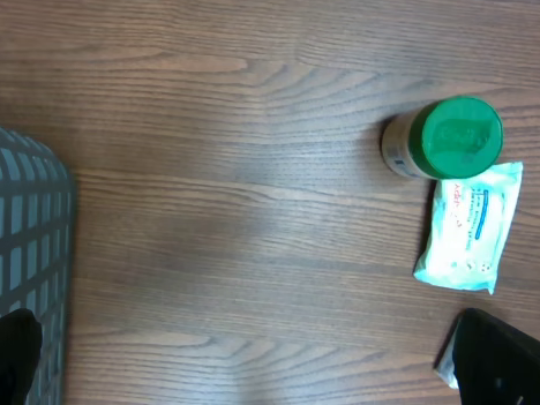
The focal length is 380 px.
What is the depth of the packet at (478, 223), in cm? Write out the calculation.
Physical span ≈ 7.3 cm
Opposite edges: (433, 212), (508, 231)
Span in the image = √((508 - 433)² + (231 - 212)²) = 77 px
Distance = focal length · physical span / span in the image = 380 · 7.3 / 77 = 36.0 cm
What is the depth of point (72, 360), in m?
0.393
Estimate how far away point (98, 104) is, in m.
0.374
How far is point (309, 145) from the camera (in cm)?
37.7
